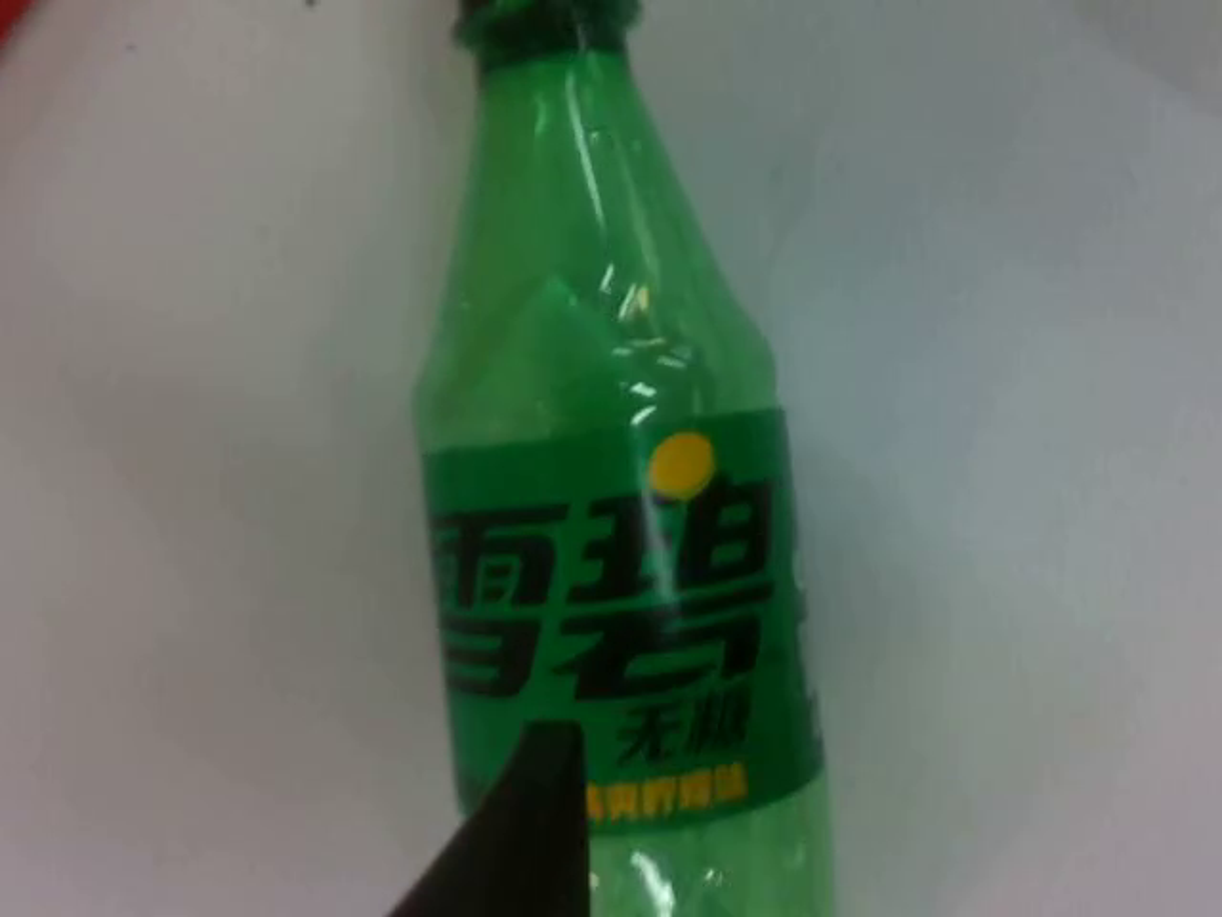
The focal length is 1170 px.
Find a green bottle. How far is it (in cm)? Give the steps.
Pixel: (600, 421)
Edge pixels: (425, 482), (786, 443)
Apparent size = √((786 - 425)² + (482 - 443)²) = 363 px
Physical size ≈ 5.8 cm
Depth = focal length × physical size / apparent size = 1170 × 5.8 / 363 = 18.7 cm
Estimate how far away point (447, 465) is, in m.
0.182
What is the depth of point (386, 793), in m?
0.229
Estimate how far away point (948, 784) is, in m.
0.233
